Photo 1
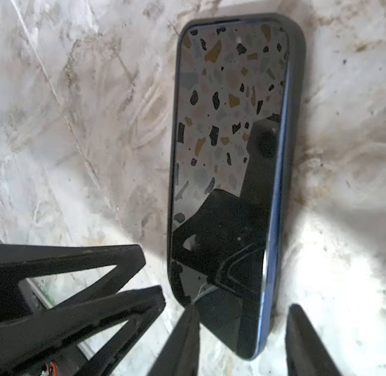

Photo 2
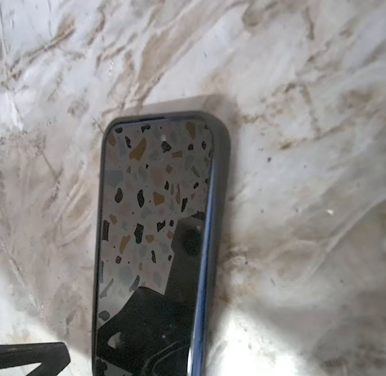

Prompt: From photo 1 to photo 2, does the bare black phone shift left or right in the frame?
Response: left

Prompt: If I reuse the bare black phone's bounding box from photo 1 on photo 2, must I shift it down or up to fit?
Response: down

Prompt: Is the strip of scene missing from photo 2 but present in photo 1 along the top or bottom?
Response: bottom

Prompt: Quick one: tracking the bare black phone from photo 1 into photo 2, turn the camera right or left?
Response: left

